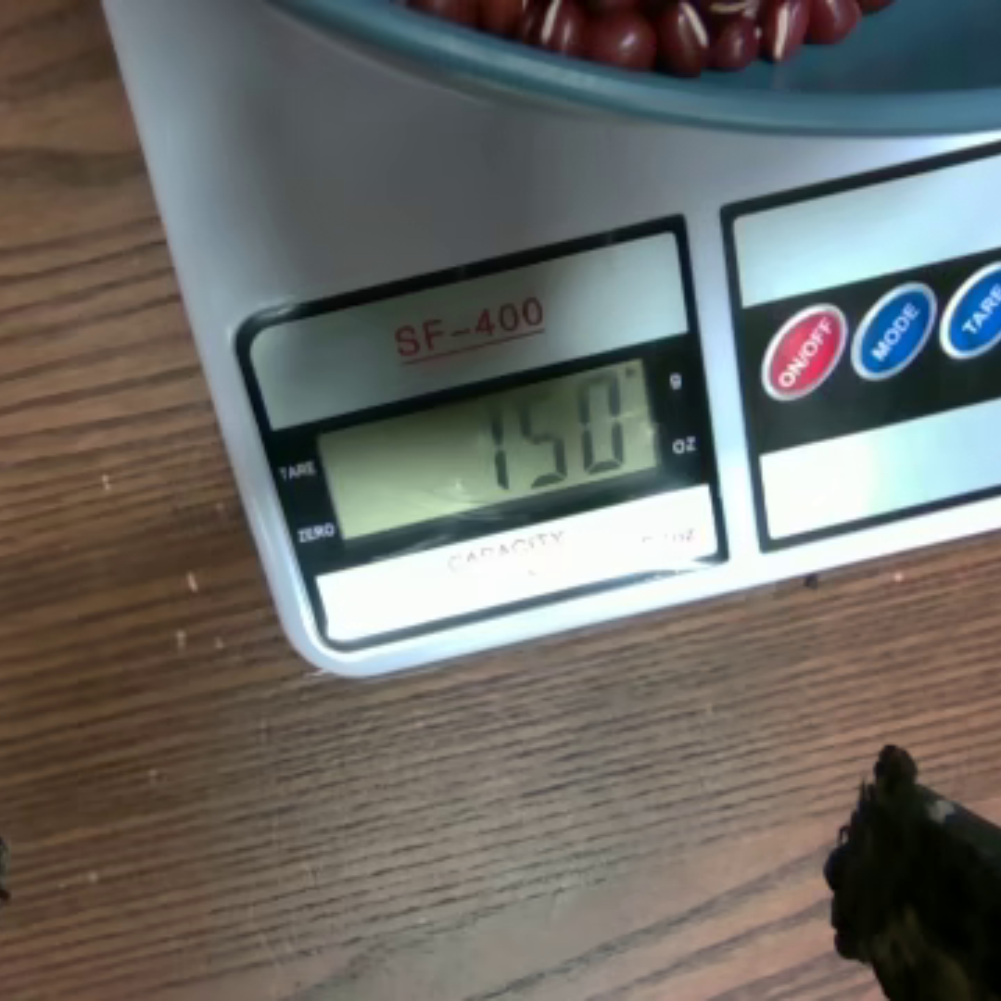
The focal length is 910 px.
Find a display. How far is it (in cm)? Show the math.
Pixel: (554, 435)
Edge pixels: (331, 490), (648, 414)
Size in pixels = √((648 − 331)² + (490 − 414)²) = 326 px
Real size ≈ 5.1 cm
Distance = focal length × real size / size in pixels = 910 × 5.1 / 326 = 14.2 cm
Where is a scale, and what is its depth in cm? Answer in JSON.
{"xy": [640, 365], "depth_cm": 13.9}
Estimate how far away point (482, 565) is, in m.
0.147
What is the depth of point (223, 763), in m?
0.169
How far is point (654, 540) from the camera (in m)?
0.148
